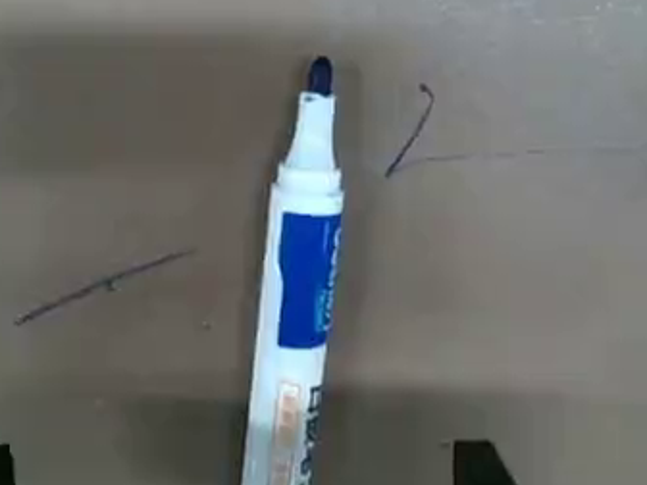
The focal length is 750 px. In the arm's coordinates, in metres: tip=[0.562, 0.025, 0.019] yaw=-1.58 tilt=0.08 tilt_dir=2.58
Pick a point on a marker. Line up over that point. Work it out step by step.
Marker: pixel (307, 193)
Spot straight below the gripper: (243, 435)
Offset right in the image ≈ 0.014 m
Offset up in the image ≈ 0.053 m
Image right, in the arm's axes = (cos(yaw), sin(yaw)) = (cos(-1.58), sin(-1.58)) = (-0.009, -1.000)
Image up, in the arm's axes = (-sin(yaw), cos(yaw)) = (1.000, -0.009)
Move = offset right * image right + offset up * image up = 0.014 * (-0.009, -1.000) + 0.053 * (1.000, -0.009) = (0.053, -0.014) m
New position = tip + move = (0.562, 0.025) + (0.053, -0.014) = (0.615, 0.011) m
Distance to move = sqrt(0.053^2 + (-0.014)^2) = 0.055 m
Already lined up (within 0.02 m)? 0.055 >= 0.02, so no
